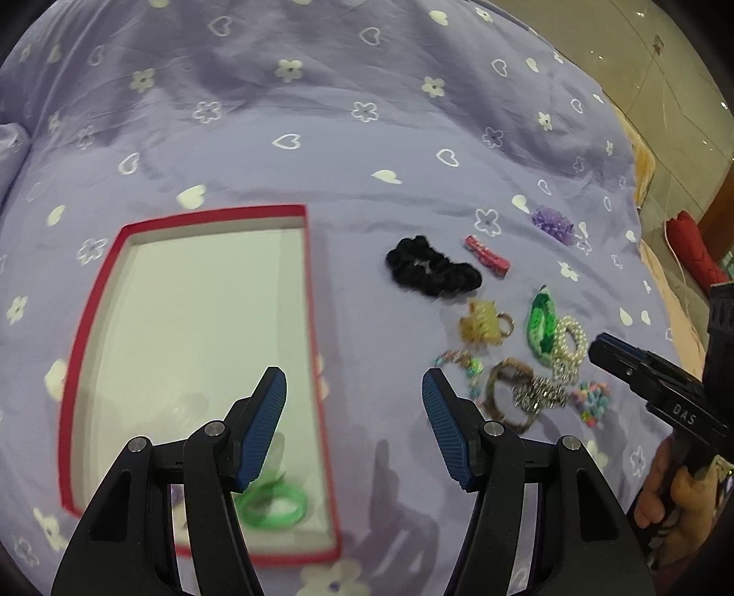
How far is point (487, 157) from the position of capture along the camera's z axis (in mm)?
410

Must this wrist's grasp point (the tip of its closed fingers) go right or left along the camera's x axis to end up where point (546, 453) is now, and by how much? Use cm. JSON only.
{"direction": "right", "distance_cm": 6.0}

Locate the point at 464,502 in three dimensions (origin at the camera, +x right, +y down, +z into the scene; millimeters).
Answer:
(76, 138, 148)

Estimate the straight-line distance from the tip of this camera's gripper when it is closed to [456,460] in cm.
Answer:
6.7

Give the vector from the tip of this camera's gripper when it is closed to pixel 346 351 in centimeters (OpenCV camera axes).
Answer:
(-0.6, 0.3, 8.0)

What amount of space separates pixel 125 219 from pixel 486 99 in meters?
0.584

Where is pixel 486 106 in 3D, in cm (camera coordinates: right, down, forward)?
(23.6, -35.0, 37.6)

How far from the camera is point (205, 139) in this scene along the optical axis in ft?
1.001

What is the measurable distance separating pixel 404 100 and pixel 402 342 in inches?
15.83

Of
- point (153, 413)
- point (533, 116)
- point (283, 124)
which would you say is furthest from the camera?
point (533, 116)

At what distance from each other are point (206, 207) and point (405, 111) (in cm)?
34.3

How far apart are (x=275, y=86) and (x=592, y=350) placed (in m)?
0.495

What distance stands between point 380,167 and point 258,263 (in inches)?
8.05

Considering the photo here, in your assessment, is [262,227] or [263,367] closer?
[263,367]

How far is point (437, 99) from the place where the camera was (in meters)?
0.384

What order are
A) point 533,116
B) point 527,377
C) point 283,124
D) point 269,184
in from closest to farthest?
point 527,377, point 269,184, point 283,124, point 533,116

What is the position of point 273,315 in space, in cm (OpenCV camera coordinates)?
(-6.4, 1.1, 21.9)

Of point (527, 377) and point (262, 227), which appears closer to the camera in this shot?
point (527, 377)

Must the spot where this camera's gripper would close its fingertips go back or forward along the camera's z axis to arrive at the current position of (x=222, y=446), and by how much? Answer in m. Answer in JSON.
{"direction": "back", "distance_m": 0.062}

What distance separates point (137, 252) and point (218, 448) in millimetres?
272

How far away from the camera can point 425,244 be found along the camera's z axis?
0.259m

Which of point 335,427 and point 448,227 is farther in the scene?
point 448,227

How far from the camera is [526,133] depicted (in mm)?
396

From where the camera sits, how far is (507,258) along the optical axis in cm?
30.0

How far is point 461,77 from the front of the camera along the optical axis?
1.148 ft

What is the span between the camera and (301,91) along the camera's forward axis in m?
0.339

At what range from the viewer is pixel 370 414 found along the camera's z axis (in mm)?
184
